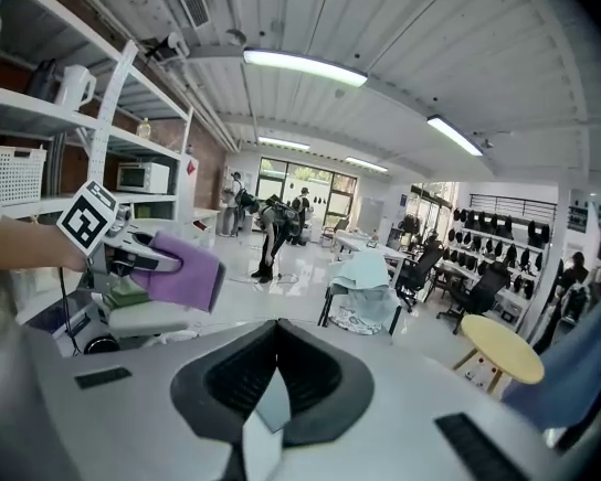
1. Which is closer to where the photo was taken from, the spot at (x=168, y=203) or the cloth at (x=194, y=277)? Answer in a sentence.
Looking at the spot at (x=168, y=203) and the cloth at (x=194, y=277), the camera sits closer to the cloth at (x=194, y=277).
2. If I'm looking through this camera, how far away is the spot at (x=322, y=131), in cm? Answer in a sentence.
The spot at (x=322, y=131) has a depth from the camera of 327.8 cm.
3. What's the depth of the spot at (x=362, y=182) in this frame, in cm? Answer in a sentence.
The distance between the lens and the spot at (x=362, y=182) is 479.9 cm.
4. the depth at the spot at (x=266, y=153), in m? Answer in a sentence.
The camera is separated from the spot at (x=266, y=153) by 4.170 m.
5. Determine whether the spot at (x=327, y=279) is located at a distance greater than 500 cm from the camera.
no
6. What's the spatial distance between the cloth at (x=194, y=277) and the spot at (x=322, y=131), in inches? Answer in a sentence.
The segment joining the cloth at (x=194, y=277) and the spot at (x=322, y=131) has a length of 155.7 in.
